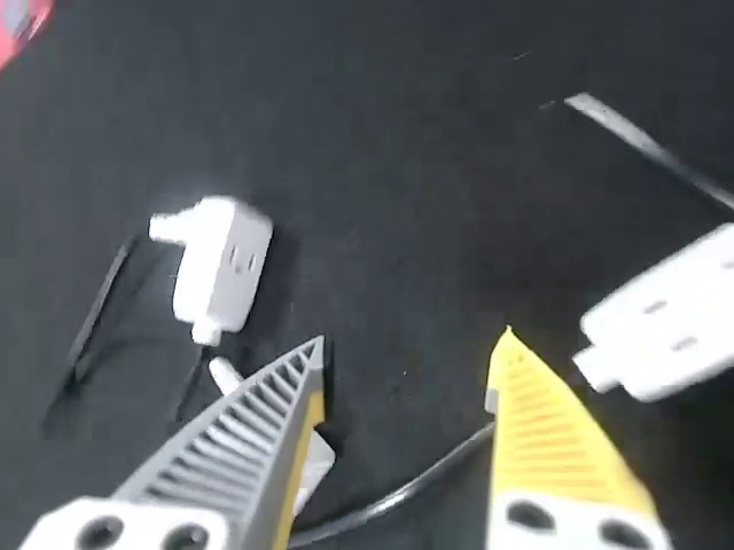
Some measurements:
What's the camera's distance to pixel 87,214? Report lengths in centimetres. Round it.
31 centimetres
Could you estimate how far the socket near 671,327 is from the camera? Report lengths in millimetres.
140 millimetres
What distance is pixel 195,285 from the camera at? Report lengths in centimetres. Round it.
22 centimetres
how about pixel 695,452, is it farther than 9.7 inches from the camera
nope
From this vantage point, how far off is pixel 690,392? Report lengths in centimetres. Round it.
15 centimetres
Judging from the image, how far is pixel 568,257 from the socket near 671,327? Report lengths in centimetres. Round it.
4 centimetres
